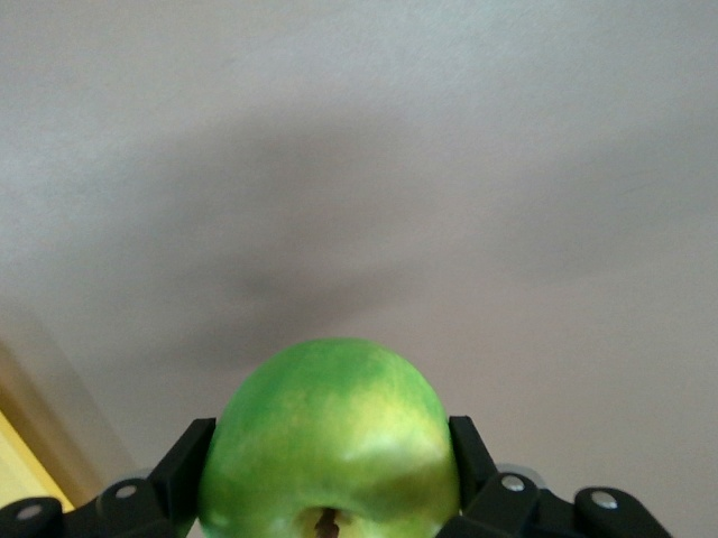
Prompt: How far is the apple seen at (331, 430) located from the spot at pixel (209, 225) in centimeters?
Response: distance from the apple seen at (331, 430) to the spot at pixel (209, 225) is roughly 23.3 cm

Prompt: Please determine how far apart the spot at pixel (199, 314) and the spot at pixel (690, 402) are. Measure in centimeters.
Response: The real-world distance between the spot at pixel (199, 314) and the spot at pixel (690, 402) is approximately 42.2 cm.

Prompt: How far is the spot at pixel (148, 43) located from the spot at pixel (181, 130) in centimeters?
Response: Between the spot at pixel (148, 43) and the spot at pixel (181, 130), the distance is 5.3 cm.

Prompt: Can you tell me whether the apple seen at (331, 430) or the spot at pixel (72, 229) is closer to the camera?
Response: For the apple seen at (331, 430) versus the spot at pixel (72, 229), closer to the camera is the apple seen at (331, 430).

Prompt: How far off is the spot at pixel (9, 298) from the spot at pixel (72, 229) in centimeters?
Response: The segment joining the spot at pixel (72, 229) and the spot at pixel (9, 298) has a length of 8.3 cm.

